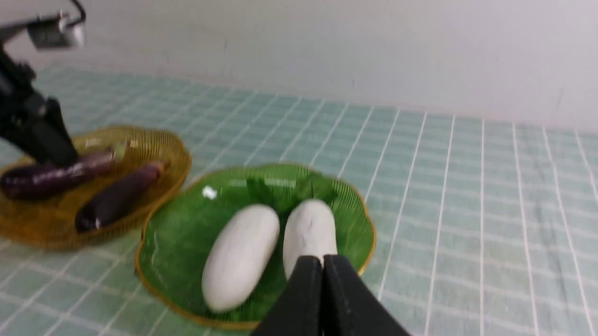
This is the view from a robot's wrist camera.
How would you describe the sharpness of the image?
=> The image is rather soft and lacks fine detail.
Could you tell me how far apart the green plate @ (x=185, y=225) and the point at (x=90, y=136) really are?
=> It comes to 0.26 m.
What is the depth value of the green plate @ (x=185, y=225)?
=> 0.52 m or so.
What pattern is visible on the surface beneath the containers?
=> A grid of pale lines
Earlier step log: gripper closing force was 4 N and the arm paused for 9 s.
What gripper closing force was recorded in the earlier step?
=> 4 N
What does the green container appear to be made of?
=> It appears to be made of plastic or a similar smooth, moulded material.
